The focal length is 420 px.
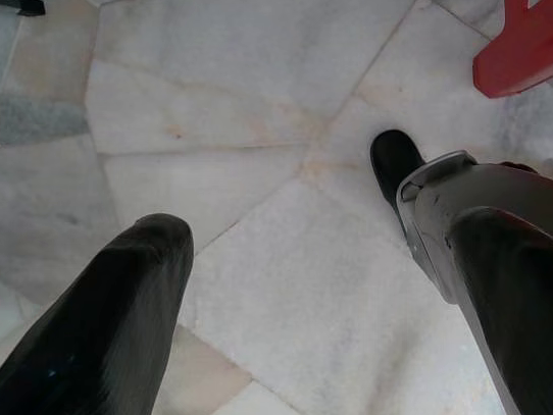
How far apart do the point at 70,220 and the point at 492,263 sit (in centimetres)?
73.3

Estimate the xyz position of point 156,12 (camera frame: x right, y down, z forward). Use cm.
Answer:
(-18.1, -29.5, 63.1)

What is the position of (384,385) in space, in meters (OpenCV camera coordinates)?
(0.173, 0.286, 0.654)

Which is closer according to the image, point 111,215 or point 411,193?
point 411,193

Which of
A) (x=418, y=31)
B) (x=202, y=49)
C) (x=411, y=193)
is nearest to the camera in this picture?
(x=411, y=193)

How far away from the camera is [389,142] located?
58.1 centimetres

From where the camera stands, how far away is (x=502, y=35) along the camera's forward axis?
47.2 cm

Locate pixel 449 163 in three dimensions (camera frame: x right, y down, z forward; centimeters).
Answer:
(12.4, -3.1, 28.9)

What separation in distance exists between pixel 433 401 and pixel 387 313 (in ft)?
0.539

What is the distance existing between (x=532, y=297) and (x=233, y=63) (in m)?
0.612

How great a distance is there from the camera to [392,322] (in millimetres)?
637

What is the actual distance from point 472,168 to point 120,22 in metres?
0.586

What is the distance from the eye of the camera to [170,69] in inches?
25.23

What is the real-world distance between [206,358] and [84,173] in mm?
364

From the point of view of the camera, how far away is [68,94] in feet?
2.234

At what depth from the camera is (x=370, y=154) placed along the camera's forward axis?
0.604 meters

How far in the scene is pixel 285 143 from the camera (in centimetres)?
62.8

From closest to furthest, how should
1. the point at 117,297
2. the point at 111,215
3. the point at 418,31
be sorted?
the point at 117,297, the point at 418,31, the point at 111,215

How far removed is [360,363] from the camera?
654mm

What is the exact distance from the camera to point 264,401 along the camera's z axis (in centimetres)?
68.6

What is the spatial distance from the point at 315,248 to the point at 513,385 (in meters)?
0.565

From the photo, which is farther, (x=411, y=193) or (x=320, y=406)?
(x=320, y=406)

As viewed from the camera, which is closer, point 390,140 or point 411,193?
point 411,193
